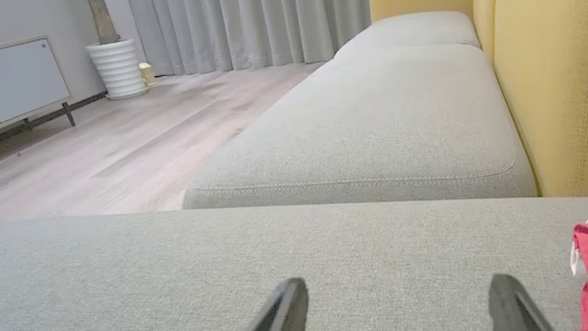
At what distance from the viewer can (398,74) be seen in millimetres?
1112

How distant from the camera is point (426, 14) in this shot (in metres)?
2.541

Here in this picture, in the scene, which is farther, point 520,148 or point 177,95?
point 177,95

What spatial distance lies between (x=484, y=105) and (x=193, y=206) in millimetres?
554

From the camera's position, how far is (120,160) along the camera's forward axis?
2.224m

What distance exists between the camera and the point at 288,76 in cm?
357.3

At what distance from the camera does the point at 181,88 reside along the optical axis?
3761 millimetres

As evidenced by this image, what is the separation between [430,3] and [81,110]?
2404 millimetres

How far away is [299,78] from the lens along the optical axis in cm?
344.2

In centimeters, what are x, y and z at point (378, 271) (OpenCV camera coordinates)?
(6.6, 8.3, 34.9)

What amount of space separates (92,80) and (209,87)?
80.7 cm

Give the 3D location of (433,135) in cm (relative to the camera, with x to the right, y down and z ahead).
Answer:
(22.0, -5.1, 71.3)

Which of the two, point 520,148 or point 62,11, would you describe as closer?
point 520,148

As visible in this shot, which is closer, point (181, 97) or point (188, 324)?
point (188, 324)

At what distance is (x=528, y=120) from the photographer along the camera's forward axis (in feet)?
2.413

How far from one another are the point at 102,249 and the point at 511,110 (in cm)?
81.4

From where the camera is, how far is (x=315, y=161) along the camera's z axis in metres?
0.720
